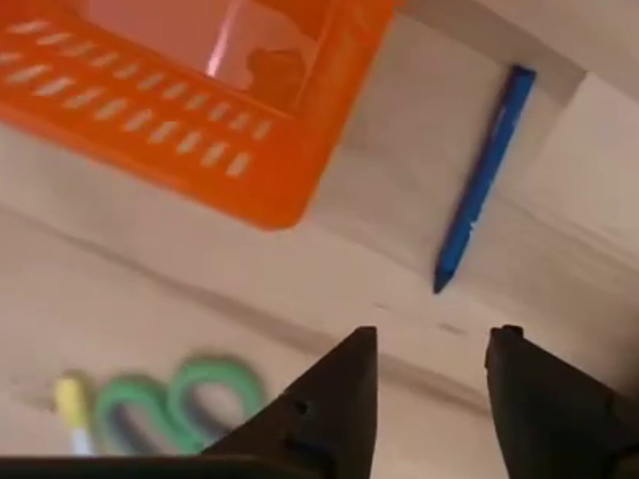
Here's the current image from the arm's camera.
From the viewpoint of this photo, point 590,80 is 6.4 in away.
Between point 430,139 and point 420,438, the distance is 5.5 in.
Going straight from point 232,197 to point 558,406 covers 3.7 in.
